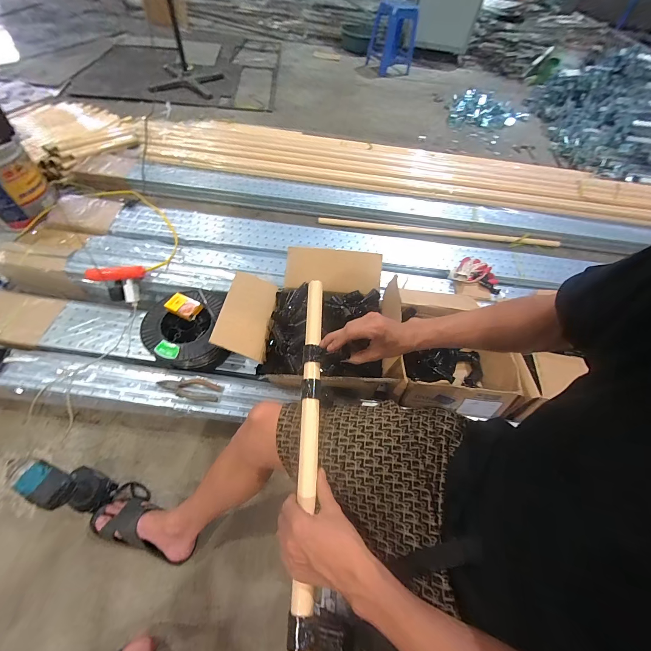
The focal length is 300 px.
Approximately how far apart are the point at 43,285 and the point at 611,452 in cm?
147.1

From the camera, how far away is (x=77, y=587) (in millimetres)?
681

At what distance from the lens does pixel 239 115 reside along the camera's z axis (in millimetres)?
1974

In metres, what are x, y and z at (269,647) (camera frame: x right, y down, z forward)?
(-0.120, 0.694, 0.648)

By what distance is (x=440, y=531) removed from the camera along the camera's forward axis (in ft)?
1.244

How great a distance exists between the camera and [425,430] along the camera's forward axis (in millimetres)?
460

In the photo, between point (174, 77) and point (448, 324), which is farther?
point (174, 77)

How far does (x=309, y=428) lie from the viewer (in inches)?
18.29

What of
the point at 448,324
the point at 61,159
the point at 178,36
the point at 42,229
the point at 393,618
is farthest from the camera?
the point at 178,36

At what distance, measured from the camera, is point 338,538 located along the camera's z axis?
0.354 metres

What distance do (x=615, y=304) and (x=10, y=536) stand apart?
127.7 centimetres

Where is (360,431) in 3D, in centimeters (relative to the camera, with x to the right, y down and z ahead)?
(5.4, 16.4, 46.7)

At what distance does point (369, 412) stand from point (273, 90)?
2374 millimetres

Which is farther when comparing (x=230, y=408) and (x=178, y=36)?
(x=178, y=36)

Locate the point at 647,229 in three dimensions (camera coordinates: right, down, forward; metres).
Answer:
(1.559, -0.465, 1.452)

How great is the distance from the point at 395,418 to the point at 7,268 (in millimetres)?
1278

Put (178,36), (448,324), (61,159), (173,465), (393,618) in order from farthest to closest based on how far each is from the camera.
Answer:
(178,36) > (61,159) > (173,465) > (448,324) > (393,618)

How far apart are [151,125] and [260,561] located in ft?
5.972

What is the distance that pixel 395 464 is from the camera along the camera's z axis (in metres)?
0.435

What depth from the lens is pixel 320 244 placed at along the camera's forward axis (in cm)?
124.0

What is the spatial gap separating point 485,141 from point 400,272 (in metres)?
1.593

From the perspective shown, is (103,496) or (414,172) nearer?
(103,496)

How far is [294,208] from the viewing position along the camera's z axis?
142.4 cm
